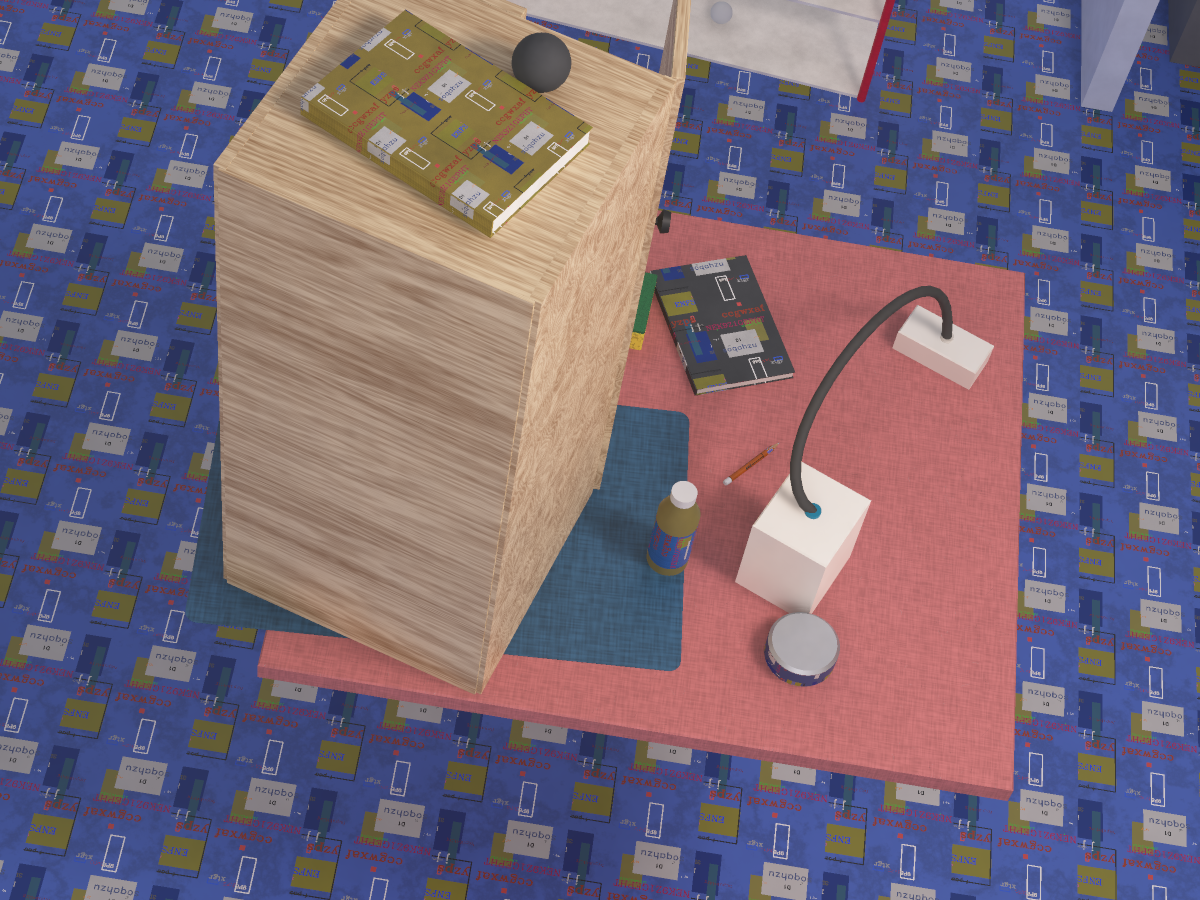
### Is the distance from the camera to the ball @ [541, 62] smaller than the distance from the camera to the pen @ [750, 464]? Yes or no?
Yes.

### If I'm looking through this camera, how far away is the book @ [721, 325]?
3.04 meters, roughly.

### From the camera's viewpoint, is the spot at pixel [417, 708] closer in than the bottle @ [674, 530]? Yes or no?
No.

